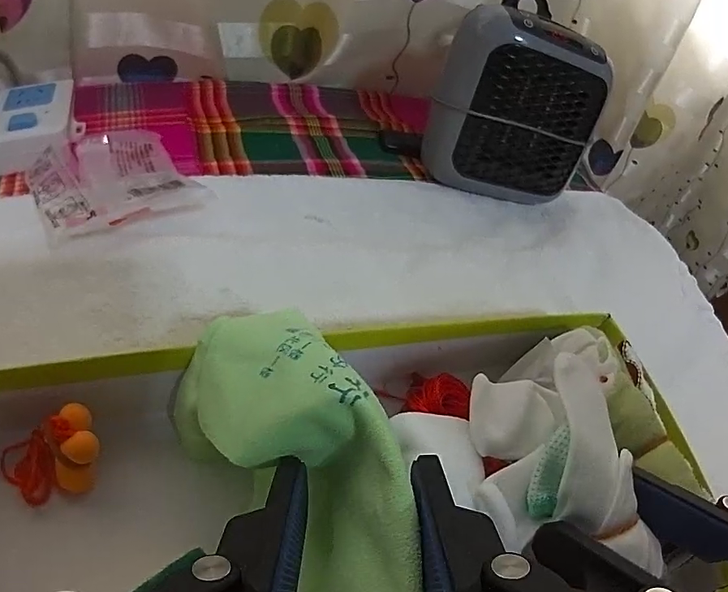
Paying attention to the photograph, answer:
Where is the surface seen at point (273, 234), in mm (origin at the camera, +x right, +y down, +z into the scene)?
(-46, -32, 252)

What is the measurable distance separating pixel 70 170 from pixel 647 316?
0.363 meters

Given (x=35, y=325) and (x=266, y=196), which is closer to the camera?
(x=35, y=325)

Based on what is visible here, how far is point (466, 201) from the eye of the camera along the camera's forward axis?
33.5 centimetres

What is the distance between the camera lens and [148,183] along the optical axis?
0.781 ft

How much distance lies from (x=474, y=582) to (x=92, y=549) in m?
0.117

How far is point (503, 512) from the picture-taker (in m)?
0.132

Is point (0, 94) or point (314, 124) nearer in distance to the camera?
point (0, 94)

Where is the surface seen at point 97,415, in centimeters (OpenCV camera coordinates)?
(-8.6, 3.7, 14.2)

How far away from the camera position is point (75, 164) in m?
0.225

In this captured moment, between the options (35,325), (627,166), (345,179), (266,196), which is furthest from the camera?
(627,166)

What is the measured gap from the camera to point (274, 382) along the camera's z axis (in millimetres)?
123

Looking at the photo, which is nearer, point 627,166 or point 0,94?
point 0,94

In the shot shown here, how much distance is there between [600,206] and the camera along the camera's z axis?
0.400 metres

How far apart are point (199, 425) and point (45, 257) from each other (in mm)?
124

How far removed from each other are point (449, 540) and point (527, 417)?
73 mm

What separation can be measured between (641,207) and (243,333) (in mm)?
722

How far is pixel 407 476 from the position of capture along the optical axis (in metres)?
0.103

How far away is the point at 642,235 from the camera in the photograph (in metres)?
0.382

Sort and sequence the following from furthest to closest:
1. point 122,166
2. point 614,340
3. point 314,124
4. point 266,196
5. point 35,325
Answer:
point 314,124, point 266,196, point 122,166, point 614,340, point 35,325

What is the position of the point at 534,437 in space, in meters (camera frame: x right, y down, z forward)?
(0.053, 0.043, 0.143)

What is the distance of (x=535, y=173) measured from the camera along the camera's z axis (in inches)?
12.98

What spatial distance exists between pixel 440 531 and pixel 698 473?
6.58 inches
